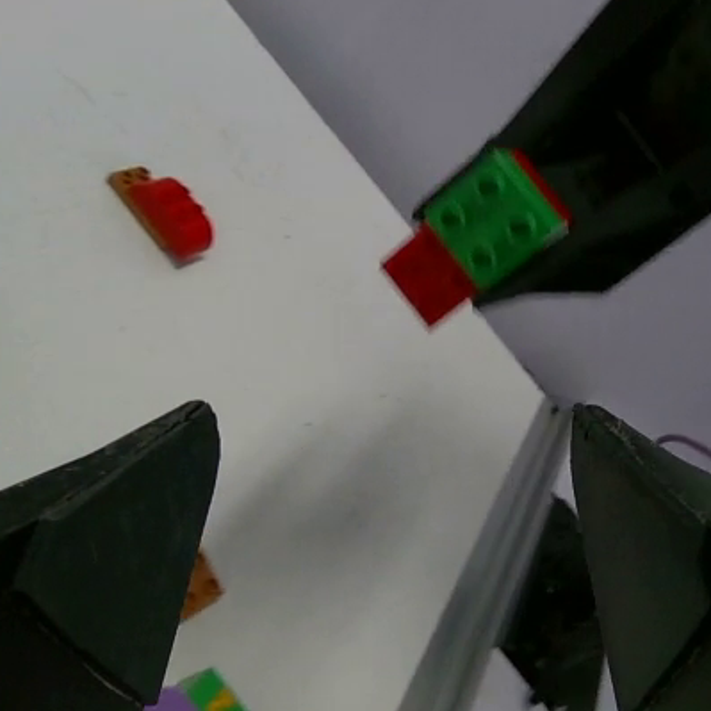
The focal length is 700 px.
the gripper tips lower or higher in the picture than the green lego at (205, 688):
higher
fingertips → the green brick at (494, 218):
10 centimeters
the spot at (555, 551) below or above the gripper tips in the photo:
below
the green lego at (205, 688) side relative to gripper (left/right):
left
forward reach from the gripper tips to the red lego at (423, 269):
10 centimeters
